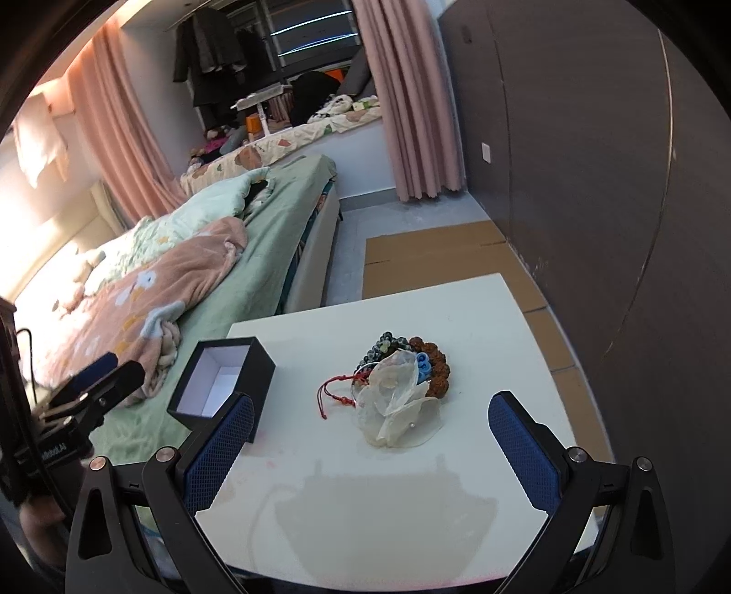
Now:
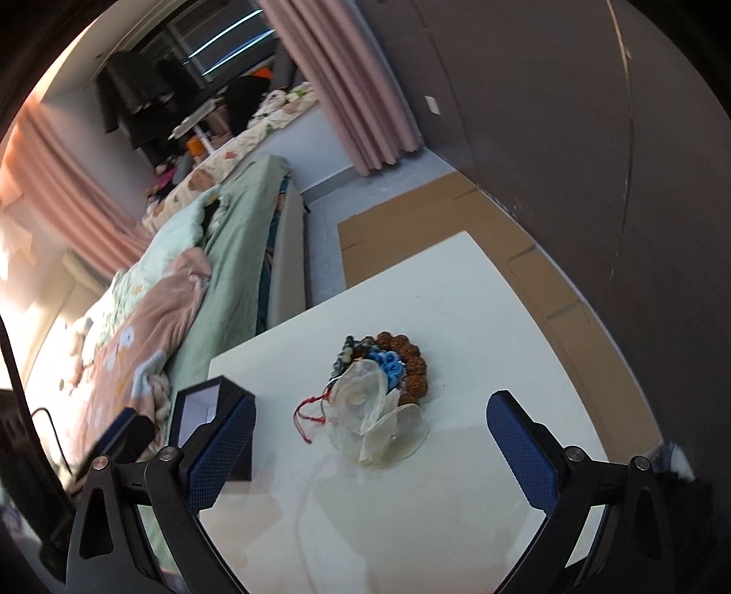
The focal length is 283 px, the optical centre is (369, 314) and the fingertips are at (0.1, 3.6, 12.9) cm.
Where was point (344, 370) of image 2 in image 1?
[382, 357]
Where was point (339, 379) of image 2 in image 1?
[378, 364]
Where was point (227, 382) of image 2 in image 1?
[257, 345]
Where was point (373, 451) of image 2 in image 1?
[392, 433]
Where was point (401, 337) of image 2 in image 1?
[431, 345]
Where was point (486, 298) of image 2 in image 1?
[507, 332]
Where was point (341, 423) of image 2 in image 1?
[370, 402]
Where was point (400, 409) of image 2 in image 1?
[426, 399]
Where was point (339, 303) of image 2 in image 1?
[370, 306]
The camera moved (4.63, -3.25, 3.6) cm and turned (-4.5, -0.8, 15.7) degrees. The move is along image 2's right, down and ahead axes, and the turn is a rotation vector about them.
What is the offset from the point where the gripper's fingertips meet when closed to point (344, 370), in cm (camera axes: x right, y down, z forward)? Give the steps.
Same point in image 1: (382, 357)
Lens distortion: small
Corrected for the turn = (382, 357) rotated by (4.5, 0.8, -15.7) degrees = (394, 329)
Parallax in x = 394 - 344 = 50 px
Pixels from centre = 394 - 369 = 25 px
Depth = (focal length * move right - pixels from centre * move ahead) / parallax = (283 * 4.63 - 25 * 3.6) / 50 = (1310.29 - 90) / 50 = 1220.29 / 50 = 24.4 cm
Right of the camera = (x - centre x) * depth / focal length = (344 - 369) * 24.4 / 283 = -2.2 cm
Down from the camera = (y - centre y) * depth / focal length = (370 - 314) * 24.4 / 283 = 4.8 cm
Offset = (right, down, depth) - fingertips = (-2.2, 4.8, 24.4) - (0.1, 3.6, 12.9) = (-2.3, 1.2, 11.5) cm
If I closed now, would that point be between the fingertips? no
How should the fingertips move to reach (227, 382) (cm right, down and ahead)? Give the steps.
Same point in image 1: (257, 345)
Lens distortion: too large to triangulate
Depth ~ 29.1 cm
Right of the camera ~ -16.6 cm
Down from the camera ~ 7.9 cm
Offset = (right, down, depth) - fingertips = (-16.6, 7.9, 29.1) - (0.1, 3.6, 12.9) = (-16.7, 4.3, 16.2) cm
If I closed now, would that point be between the fingertips? no
